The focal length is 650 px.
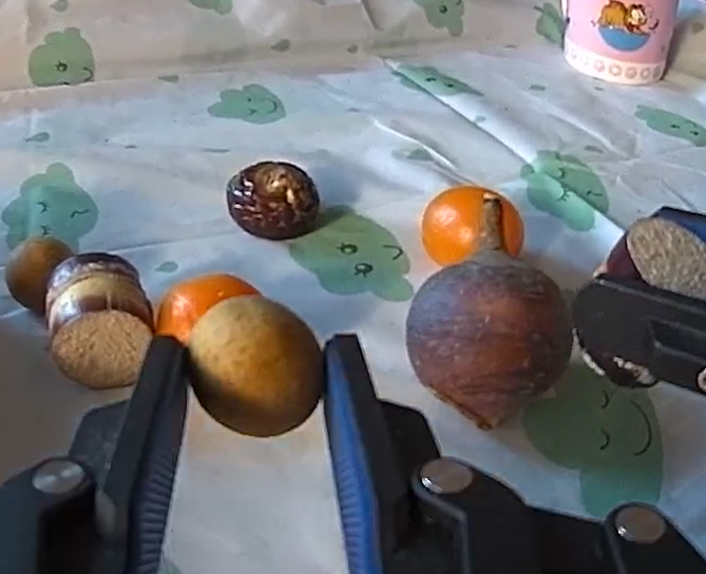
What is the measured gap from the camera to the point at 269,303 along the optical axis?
118 mm

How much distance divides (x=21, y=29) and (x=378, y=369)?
337 mm

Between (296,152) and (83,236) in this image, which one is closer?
(83,236)

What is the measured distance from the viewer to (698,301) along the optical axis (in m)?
0.123

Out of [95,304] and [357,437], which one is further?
[95,304]

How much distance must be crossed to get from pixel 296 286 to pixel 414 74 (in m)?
0.239

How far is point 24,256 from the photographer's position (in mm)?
199

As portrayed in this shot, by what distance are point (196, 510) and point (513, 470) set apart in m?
0.086

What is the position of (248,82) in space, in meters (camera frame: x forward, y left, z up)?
(0.391, 0.065, 0.129)

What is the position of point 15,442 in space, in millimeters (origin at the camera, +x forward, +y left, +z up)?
(164, 94, -48)

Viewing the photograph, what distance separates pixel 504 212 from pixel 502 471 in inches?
3.82

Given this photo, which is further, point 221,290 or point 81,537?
point 221,290

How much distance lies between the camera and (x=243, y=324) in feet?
0.371

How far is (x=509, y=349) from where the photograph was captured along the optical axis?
166 mm

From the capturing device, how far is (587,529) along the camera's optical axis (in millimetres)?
81

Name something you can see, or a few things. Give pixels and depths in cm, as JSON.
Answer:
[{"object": "bench", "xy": [273, 525], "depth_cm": 15.5}, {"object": "pink cartoon cup", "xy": [622, 30], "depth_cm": 41.9}, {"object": "cut brown fruit", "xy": [99, 314], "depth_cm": 17.1}, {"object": "round yellow-brown fruit", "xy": [254, 364], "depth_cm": 11.0}, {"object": "large brown stemmed fruit", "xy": [487, 325], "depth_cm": 16.8}]

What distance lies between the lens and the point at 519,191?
29.7cm

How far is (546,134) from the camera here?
0.347 metres
